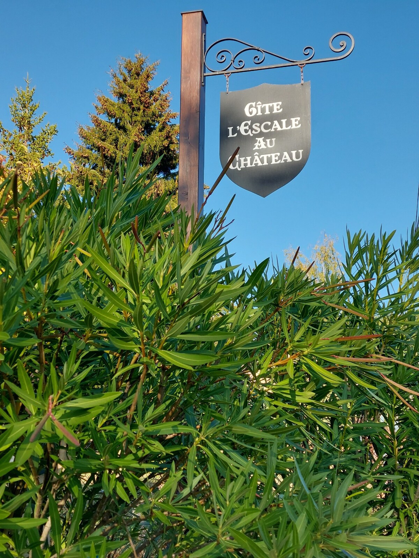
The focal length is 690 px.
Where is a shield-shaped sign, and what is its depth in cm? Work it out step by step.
Location: (265, 135)
Edge pixels: (252, 191), (276, 85)
Span in pixels = sqrt((276 - 252)**2 + (191 - 85)**2) = 109 px
Physical span ~ 54.5 cm
Depth = focal length * physical span / span in pixels = 690 * 54.5 / 109 = 345.0 cm
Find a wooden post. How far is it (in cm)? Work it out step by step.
Location: (191, 112)
Edge pixels: (190, 212), (193, 12)
Span in pixels = sqrt((193 - 190)**2 + (212 - 12)**2) = 200 px
Physical span ~ 95.9 cm
Depth = focal length * physical span / span in pixels = 690 * 95.9 / 200 = 330.9 cm
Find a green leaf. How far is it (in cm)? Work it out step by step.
Location: (186, 357)
Edge pixels: (153, 351), (215, 359)
Span in pixels = sqrt((215 - 153)**2 + (359 - 351)**2) = 63 px
Physical span ~ 14.1 cm
Depth = focal length * physical span / span in pixels = 690 * 14.1 / 63 = 154.4 cm
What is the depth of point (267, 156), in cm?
344.3
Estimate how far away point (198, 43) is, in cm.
335.6
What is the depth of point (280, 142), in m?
3.449
